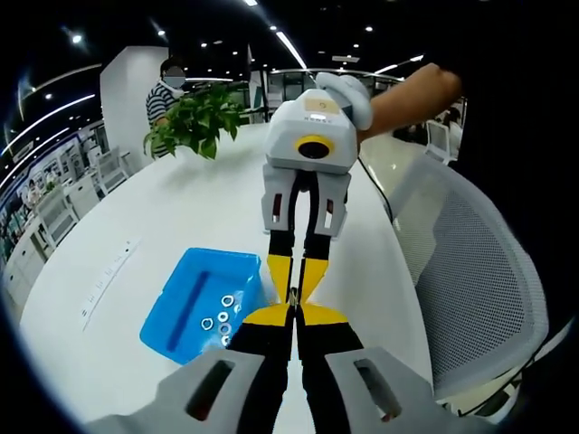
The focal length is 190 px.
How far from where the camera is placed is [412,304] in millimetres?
221

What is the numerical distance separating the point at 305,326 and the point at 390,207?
42.1cm

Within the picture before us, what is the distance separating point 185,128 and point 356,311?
0.690 metres

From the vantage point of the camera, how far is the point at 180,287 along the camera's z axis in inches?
9.01

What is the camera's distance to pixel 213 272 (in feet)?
0.929

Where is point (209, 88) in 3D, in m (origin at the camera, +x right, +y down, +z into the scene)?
(-0.309, -0.479, 0.534)

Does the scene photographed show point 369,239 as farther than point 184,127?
No

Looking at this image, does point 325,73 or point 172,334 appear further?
point 172,334

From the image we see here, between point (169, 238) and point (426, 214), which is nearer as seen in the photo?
point (426, 214)

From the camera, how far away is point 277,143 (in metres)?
0.132

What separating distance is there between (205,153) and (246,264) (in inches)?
19.50

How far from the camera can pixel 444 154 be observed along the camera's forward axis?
1.462 metres

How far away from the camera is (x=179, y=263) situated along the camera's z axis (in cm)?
23.8

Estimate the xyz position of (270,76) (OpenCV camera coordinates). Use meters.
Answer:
(-0.705, -4.446, 4.768)

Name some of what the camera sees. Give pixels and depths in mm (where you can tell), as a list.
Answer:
- grey mesh chair [479,272]
- container [185,303]: 231 mm

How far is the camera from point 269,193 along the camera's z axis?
0.175 metres

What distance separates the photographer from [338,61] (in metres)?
4.129

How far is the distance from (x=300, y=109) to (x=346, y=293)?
0.786ft
